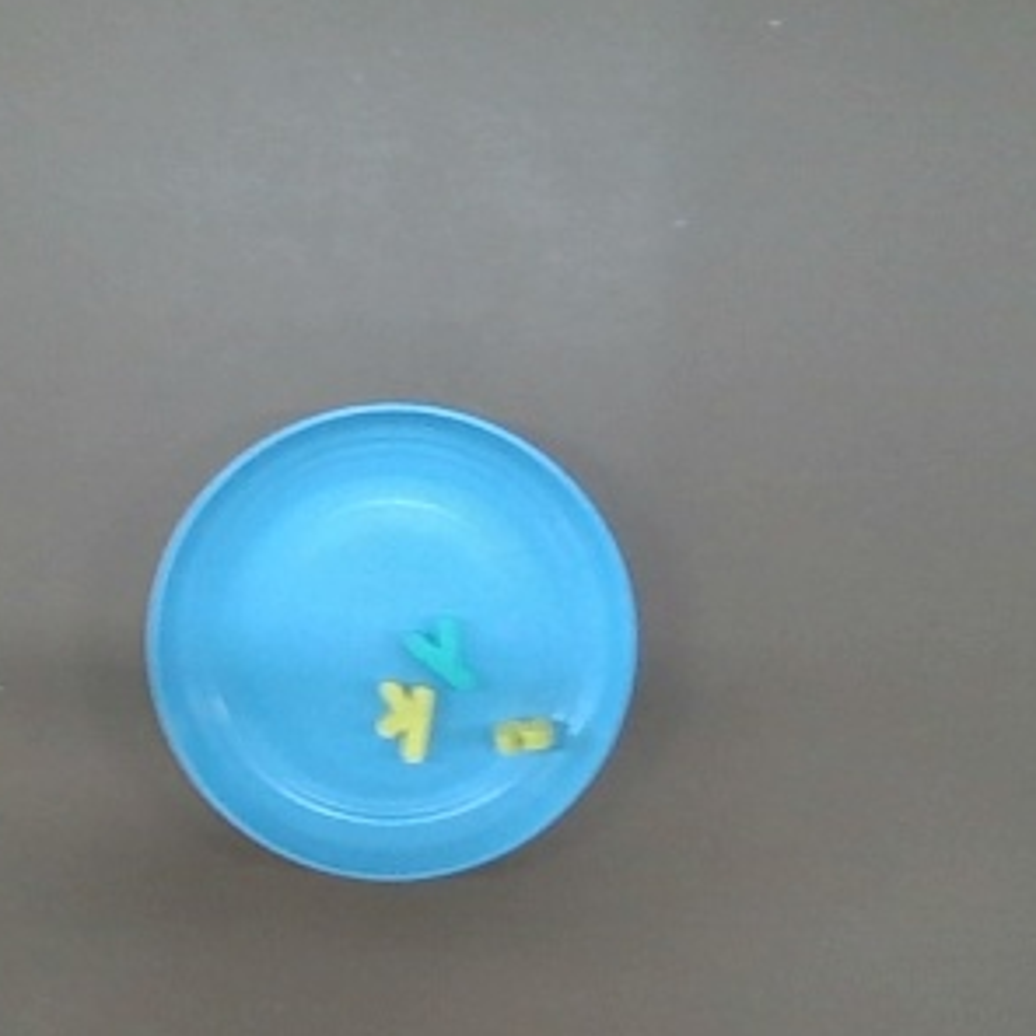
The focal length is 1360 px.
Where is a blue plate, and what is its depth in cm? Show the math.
Position in the image: (390, 621)
Opposite edges: (148, 644), (635, 644)
Apparent size = 635 - 148 = 487 px
True size ~ 19.8 cm
Depth = focal length * true size / apparent size = 1360 * 19.8 / 487 = 55.3 cm
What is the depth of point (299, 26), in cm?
53.7
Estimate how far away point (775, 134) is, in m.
0.542
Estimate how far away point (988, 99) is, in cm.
53.9
